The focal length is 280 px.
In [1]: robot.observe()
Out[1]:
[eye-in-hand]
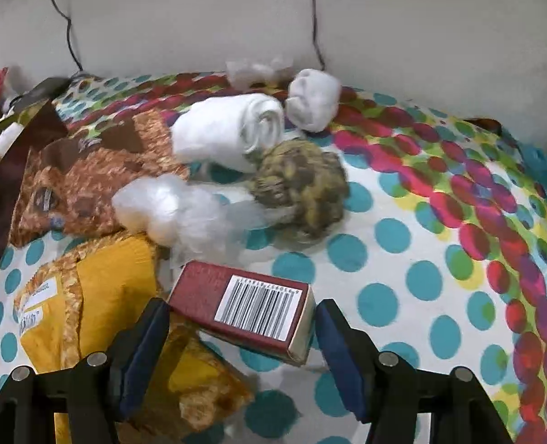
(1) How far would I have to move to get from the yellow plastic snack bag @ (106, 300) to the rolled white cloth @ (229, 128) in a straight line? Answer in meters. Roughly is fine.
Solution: 0.12 meters
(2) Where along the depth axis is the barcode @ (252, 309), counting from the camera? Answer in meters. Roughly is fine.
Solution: 0.11 meters
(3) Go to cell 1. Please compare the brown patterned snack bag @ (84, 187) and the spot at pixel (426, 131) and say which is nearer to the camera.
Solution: the brown patterned snack bag @ (84, 187)
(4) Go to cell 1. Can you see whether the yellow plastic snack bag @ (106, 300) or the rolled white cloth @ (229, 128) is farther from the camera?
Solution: the rolled white cloth
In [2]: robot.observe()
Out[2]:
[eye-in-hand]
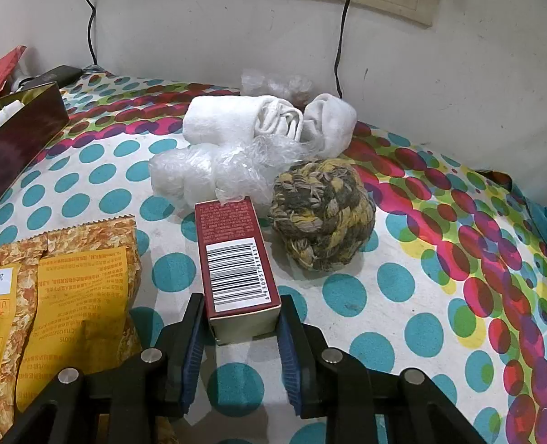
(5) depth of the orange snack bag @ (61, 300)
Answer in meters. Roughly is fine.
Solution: 0.09 meters
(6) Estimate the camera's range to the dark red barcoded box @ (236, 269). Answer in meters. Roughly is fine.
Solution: 0.11 meters
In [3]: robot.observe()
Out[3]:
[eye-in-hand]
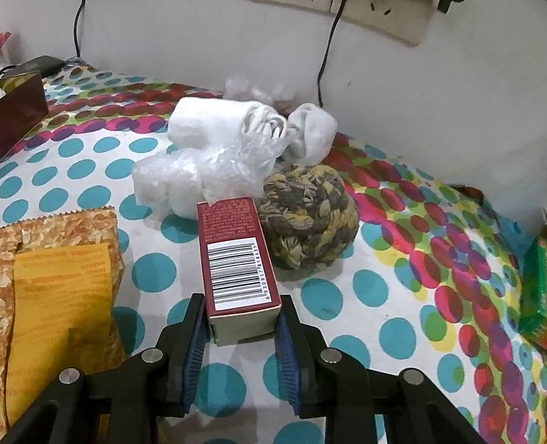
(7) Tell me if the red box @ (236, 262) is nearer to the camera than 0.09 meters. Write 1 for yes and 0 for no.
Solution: 0
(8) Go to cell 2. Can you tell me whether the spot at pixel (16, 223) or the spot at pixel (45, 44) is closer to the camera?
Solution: the spot at pixel (16, 223)
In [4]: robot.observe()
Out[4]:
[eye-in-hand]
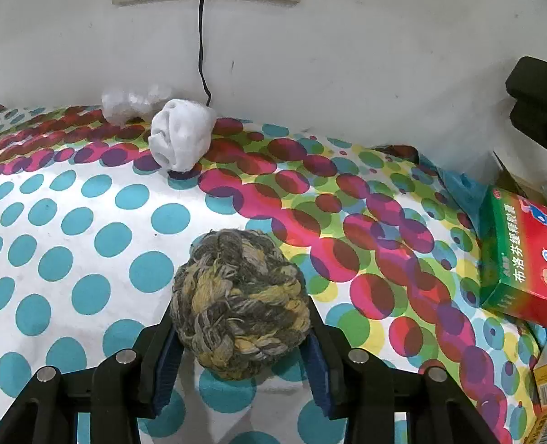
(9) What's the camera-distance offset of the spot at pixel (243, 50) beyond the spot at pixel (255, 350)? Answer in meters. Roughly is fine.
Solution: 0.13 meters
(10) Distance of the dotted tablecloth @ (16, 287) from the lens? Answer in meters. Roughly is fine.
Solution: 0.11 meters
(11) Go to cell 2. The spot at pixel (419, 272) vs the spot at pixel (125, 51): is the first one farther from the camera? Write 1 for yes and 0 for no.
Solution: 0
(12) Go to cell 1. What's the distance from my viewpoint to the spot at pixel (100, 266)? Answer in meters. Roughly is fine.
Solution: 0.13 meters
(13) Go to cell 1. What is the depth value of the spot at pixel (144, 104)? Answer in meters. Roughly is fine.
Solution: 0.27 meters
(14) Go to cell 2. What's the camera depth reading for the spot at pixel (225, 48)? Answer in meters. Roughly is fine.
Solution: 0.27 meters
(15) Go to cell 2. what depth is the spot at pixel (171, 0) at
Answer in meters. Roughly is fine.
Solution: 0.24 meters
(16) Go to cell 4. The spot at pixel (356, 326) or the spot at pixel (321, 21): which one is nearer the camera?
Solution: the spot at pixel (356, 326)
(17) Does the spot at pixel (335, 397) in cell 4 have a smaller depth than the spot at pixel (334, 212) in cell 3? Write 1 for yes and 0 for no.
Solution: 1
